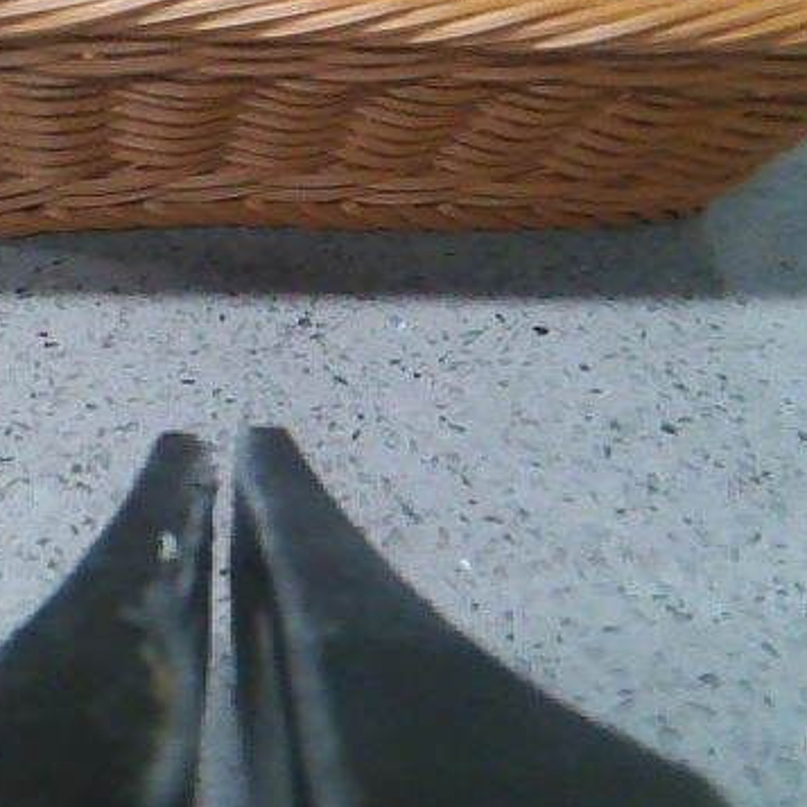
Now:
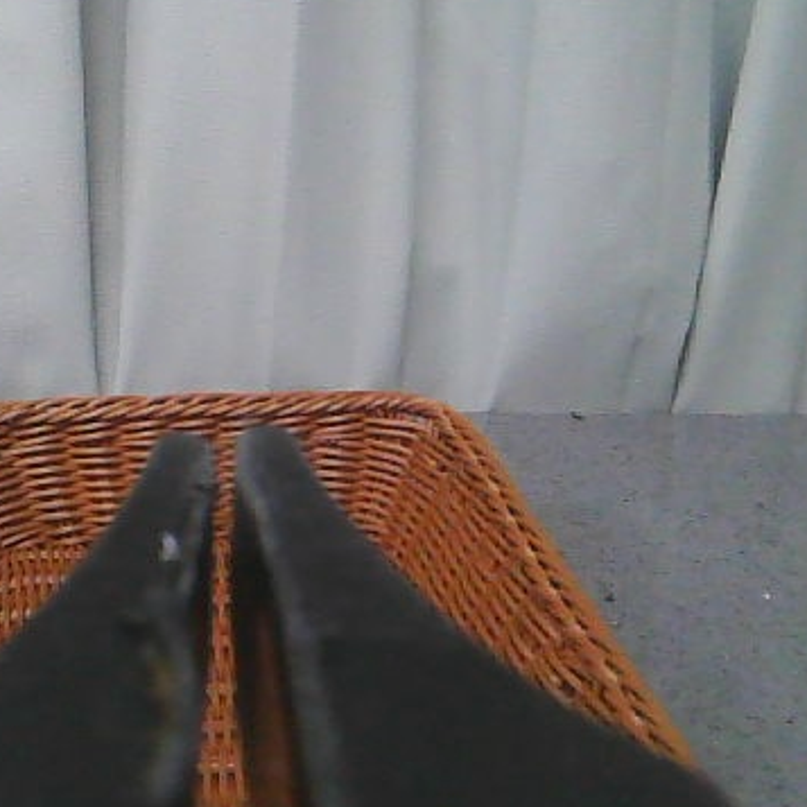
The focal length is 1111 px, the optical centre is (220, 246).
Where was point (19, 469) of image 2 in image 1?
out of view
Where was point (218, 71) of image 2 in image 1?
out of view
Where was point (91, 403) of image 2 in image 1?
out of view
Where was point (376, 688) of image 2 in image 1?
on the gripper
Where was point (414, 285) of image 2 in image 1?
out of view
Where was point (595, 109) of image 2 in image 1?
out of view
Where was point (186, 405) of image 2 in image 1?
out of view
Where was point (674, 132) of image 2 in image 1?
out of view
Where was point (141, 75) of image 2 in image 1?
out of view
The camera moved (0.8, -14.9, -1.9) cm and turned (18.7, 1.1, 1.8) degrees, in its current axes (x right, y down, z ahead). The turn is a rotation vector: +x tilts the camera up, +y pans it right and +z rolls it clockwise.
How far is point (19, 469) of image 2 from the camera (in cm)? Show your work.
In image 1: out of view, so can't triangulate
Estimated depth ≈ 49.6 cm
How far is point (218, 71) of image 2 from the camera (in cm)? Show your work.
In image 1: out of view, so can't triangulate
Estimated depth ≈ 60.2 cm
